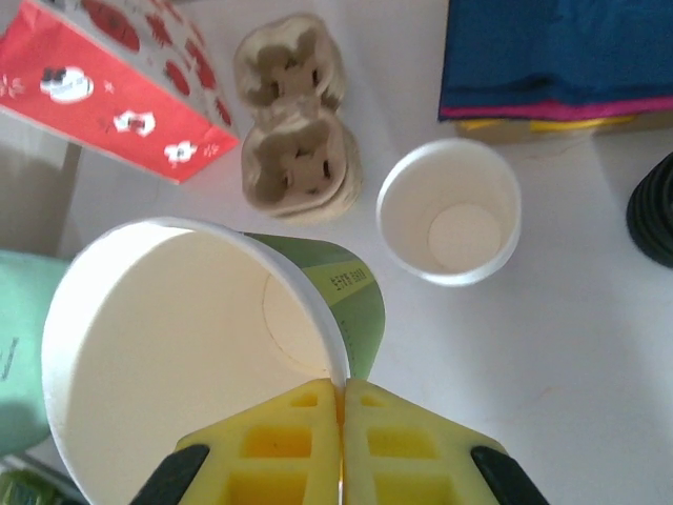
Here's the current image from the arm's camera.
Say the depth of the spot at (x=82, y=69). (in millimetres)
=> 357
Give me the direct distance from the spot at (x=498, y=118) to the spot at (x=82, y=69). (in millimetres)
=> 360
From the camera's viewpoint, is the spot at (x=538, y=69) closer in than the spot at (x=404, y=28)?
=> Yes.
Find the depth of the spot at (x=533, y=110). (in millimetres)
=> 330
What's the distance from my viewpoint to the spot at (x=498, y=118), in millimetres?
=> 340
How far away does the spot at (x=400, y=319) sit from the point where this was shot, in millimetres?
=> 413
